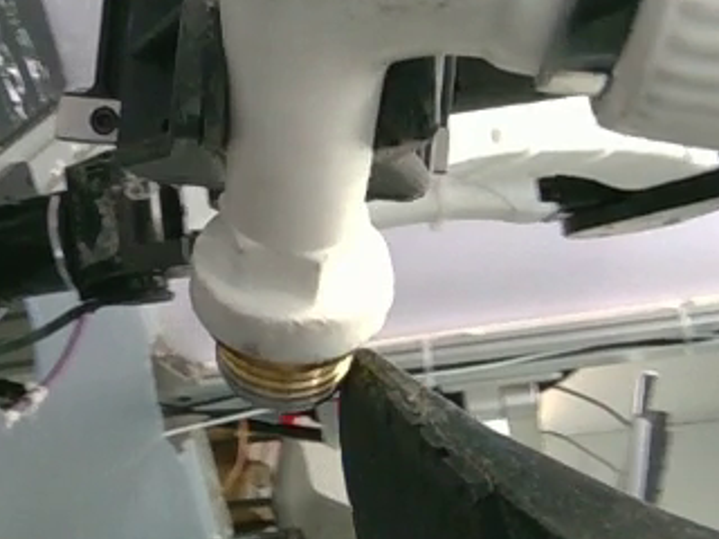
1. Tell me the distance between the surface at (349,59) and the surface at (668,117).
1.2 in
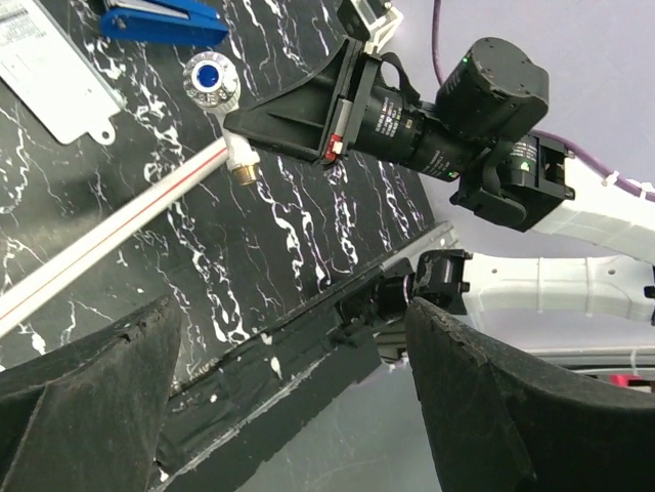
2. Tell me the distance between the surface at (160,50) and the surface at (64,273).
11.0 in
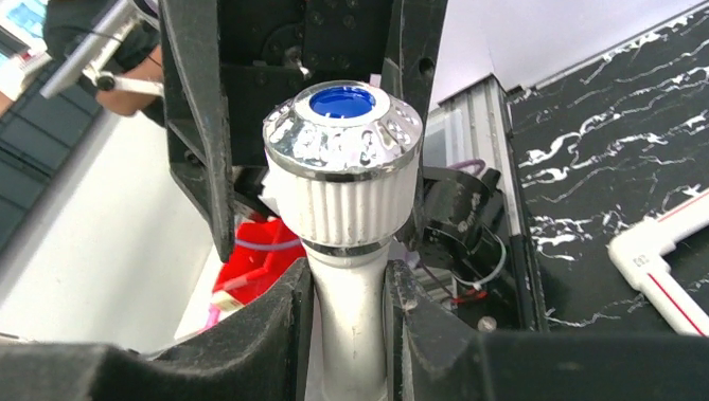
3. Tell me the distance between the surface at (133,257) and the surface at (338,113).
91.6 in
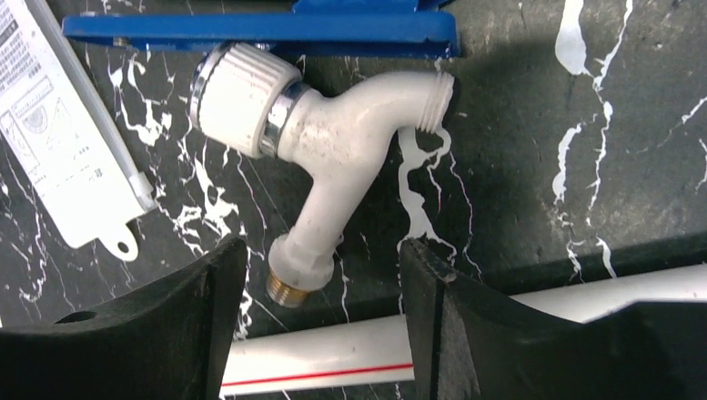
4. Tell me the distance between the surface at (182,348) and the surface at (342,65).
4.4 in
